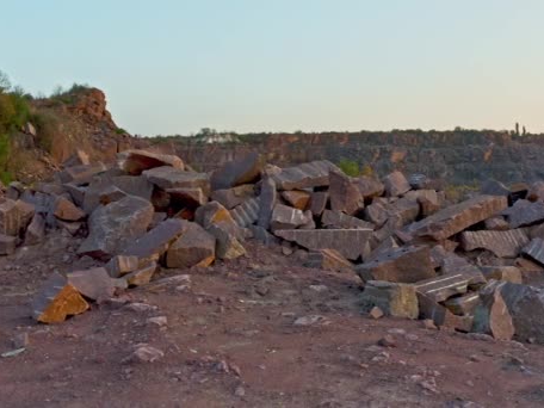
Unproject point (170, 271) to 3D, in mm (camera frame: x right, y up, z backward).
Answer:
(-962, -636, -6688)

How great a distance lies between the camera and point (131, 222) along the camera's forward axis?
23.6ft

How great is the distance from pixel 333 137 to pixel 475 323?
4259 cm

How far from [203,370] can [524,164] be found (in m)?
41.5

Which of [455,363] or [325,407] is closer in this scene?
[325,407]

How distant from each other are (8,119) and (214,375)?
27.0 metres

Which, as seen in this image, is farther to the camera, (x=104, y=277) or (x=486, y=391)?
(x=104, y=277)

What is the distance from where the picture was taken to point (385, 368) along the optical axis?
13.9 feet

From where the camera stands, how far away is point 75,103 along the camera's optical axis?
115ft

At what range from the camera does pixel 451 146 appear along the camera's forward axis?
1825 inches

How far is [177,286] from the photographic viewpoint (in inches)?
243

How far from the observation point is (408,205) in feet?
29.0

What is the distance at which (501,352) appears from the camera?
4686mm

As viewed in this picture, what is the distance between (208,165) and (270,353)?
35510mm

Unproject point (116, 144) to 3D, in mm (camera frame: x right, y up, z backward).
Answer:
(-7402, 2807, -33696)

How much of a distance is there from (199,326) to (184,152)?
3789cm

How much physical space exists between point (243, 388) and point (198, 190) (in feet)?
13.4

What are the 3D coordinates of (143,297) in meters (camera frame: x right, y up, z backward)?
(-1.07, -0.78, -5.90)

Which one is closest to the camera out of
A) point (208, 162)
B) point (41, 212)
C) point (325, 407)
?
point (325, 407)

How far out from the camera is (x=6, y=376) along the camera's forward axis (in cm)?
427

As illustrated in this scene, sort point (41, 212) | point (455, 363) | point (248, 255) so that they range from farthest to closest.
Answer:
point (41, 212)
point (248, 255)
point (455, 363)

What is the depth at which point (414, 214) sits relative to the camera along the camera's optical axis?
8.81 metres
